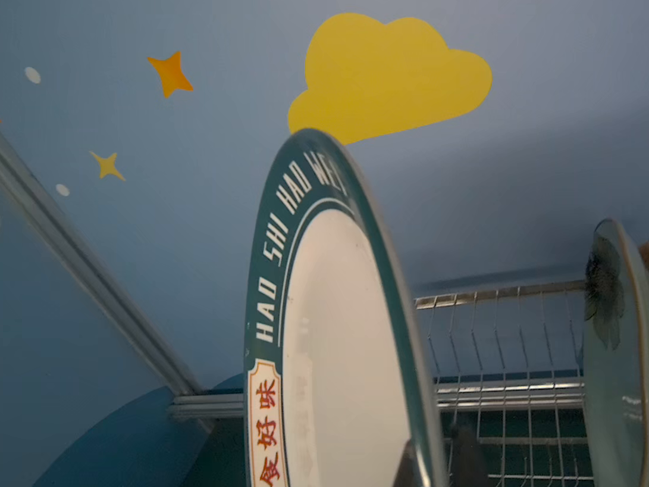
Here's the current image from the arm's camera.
How far does point <267, 130> sit from point <47, 199> in centimeters? Number only. Answer: 42.9
Point <355, 318> closer than 10 cm to the lens? Answer: nope
Could you figure out which of point <47, 199> and point <420, 18> is farther away? Answer: point <47, 199>
Give the depth of point <588, 5> relative to the camera. Report lengths in centimeters. Number only. Answer: 32.5
Which is further into the scene, point <267, 130> or point <156, 233>? Answer: point <156, 233>
Is point <57, 11> at less than 20 cm from the camera? Answer: nope
How far from point <156, 233> is point <355, 318> in centimeters? Number only. Answer: 62.3
